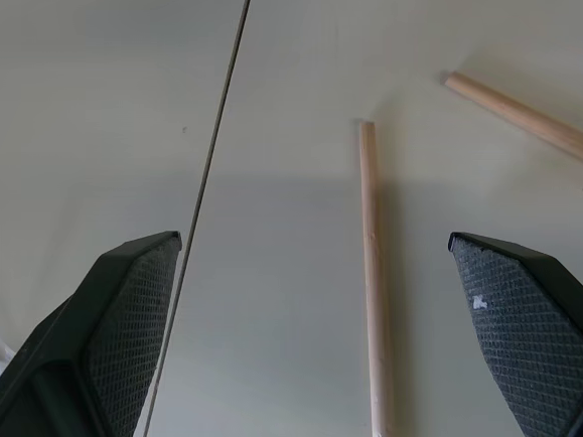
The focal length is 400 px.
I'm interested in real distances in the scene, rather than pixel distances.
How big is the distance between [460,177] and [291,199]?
53 mm

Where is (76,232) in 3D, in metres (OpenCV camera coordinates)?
(-0.091, 0.006, 0.165)

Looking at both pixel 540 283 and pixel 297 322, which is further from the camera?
pixel 297 322

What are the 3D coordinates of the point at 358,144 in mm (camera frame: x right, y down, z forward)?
(21, -24, 128)

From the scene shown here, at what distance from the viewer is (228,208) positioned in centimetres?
14.5

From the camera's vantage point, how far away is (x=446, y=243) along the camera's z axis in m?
0.121

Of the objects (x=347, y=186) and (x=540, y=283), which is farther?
(x=347, y=186)

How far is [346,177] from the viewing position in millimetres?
129

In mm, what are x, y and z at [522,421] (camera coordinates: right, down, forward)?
(43, 38, 76)

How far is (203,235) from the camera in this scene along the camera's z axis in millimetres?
148

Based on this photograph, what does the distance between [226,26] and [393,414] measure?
0.143 m

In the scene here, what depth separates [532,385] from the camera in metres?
0.073

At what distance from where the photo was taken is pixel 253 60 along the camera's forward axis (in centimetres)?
14.0

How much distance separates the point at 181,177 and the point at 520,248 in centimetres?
11.3

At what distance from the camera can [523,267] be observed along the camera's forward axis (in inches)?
2.97

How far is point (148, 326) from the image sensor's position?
0.259 ft

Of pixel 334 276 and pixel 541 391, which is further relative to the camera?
pixel 334 276

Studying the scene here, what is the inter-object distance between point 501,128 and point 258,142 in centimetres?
7.6

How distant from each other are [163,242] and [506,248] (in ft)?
0.247

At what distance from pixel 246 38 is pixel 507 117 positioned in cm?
8.9

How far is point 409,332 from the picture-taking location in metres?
0.124
